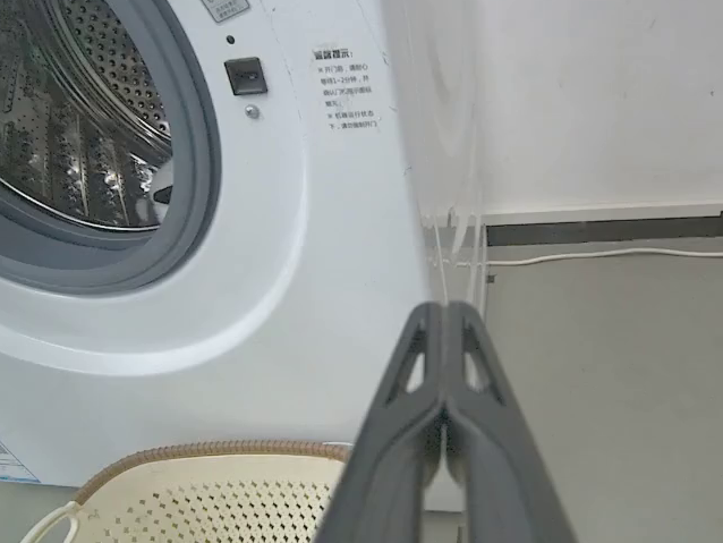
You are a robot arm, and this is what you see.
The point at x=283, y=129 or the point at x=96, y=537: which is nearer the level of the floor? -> point at x=96, y=537
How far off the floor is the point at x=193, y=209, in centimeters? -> 39.0
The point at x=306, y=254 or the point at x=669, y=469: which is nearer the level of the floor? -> point at x=669, y=469
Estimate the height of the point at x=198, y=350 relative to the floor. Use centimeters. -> 25.7
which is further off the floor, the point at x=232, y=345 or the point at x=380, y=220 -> point at x=380, y=220
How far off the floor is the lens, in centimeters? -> 57.2
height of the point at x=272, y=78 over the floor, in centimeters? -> 47.5
